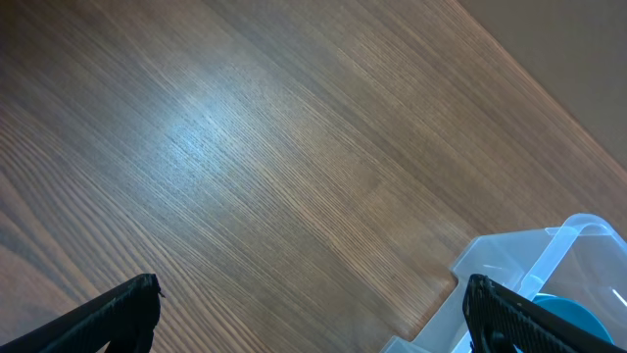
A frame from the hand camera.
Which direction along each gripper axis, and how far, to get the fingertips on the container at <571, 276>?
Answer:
10.7 inches to the right, then 6.6 inches down, then 7.2 inches forward.
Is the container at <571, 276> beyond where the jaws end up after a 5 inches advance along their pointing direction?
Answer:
Yes.
